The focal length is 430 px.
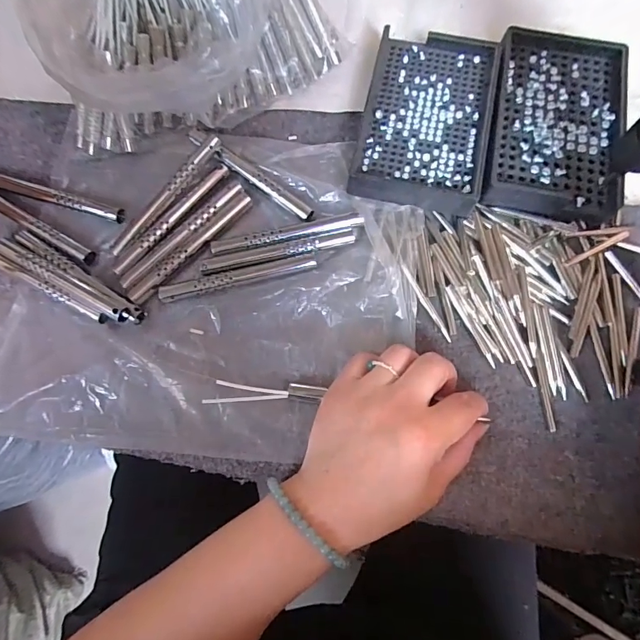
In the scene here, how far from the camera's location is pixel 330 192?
313 mm

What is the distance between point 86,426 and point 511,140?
346mm

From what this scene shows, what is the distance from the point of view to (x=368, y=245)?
29.7 centimetres

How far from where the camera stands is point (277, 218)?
0.313 metres

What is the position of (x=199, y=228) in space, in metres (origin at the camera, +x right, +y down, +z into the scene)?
(-0.086, -0.065, 0.303)

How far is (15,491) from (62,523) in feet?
0.483

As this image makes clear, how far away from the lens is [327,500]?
22.9 centimetres

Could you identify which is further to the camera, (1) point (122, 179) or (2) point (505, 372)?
(1) point (122, 179)

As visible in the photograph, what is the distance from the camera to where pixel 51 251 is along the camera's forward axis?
0.978ft

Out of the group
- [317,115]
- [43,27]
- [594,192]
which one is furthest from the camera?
[317,115]

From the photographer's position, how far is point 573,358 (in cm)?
28.4

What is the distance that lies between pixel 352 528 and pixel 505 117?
0.963 ft

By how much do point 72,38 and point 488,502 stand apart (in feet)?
1.299

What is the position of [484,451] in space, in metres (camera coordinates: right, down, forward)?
(0.105, 0.084, 0.272)

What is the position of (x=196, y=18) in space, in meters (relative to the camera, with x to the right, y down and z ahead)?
(-0.086, -0.210, 0.295)

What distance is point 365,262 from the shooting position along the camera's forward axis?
29.6 centimetres

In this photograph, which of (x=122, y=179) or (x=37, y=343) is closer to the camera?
(x=37, y=343)

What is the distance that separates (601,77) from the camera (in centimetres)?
31.8

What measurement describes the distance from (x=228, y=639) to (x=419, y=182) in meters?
0.298

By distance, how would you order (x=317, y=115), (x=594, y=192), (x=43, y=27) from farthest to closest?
(x=317, y=115)
(x=594, y=192)
(x=43, y=27)

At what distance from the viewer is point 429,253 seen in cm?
29.9

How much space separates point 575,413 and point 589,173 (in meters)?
0.167

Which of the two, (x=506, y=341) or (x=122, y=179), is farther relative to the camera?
(x=122, y=179)
